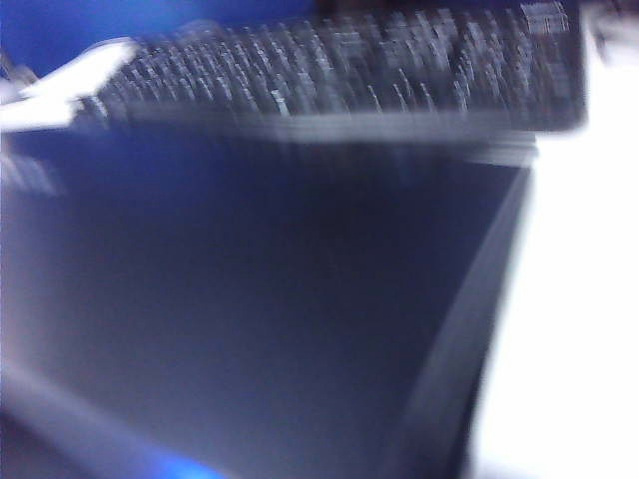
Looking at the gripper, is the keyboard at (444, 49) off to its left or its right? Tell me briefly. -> I'm going with right.
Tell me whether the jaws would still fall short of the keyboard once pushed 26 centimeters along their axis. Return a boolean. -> True
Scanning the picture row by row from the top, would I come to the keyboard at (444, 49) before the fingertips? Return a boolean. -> True.
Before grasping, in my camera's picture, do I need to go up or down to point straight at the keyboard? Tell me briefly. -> Up, in the image.
